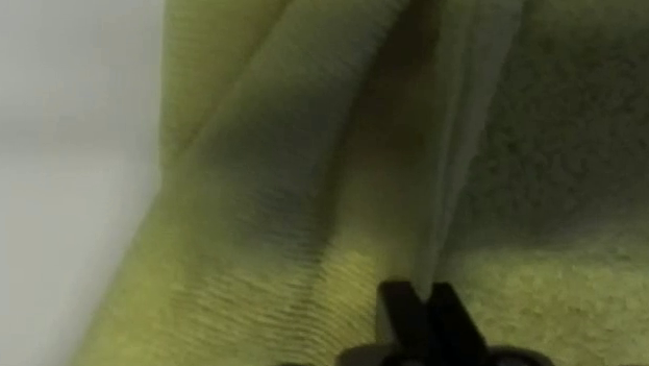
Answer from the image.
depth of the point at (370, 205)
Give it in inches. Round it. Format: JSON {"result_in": 7}
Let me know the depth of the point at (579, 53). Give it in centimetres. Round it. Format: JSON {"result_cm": 17}
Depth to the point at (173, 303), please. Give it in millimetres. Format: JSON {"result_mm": 187}
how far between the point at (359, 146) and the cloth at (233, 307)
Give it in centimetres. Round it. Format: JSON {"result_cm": 5}
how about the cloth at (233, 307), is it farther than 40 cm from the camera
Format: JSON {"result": false}
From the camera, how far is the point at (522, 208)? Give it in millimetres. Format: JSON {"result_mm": 185}
